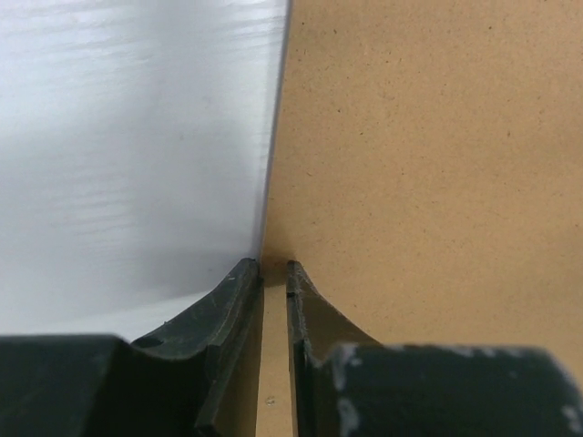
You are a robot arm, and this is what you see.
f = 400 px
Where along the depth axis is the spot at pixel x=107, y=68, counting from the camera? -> ~10.7 centimeters.
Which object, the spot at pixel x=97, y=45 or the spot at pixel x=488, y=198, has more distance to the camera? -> The spot at pixel x=488, y=198.
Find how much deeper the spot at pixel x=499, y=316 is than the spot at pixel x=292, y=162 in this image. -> ~5.8 centimeters.
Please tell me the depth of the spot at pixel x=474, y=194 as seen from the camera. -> ~15.3 centimeters.
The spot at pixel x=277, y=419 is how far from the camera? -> ~18.7 centimeters.
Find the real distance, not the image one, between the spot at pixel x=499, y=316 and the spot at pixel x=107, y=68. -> ~19.3 centimeters.
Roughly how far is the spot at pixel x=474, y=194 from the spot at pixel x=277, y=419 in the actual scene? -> ~13.6 centimeters.
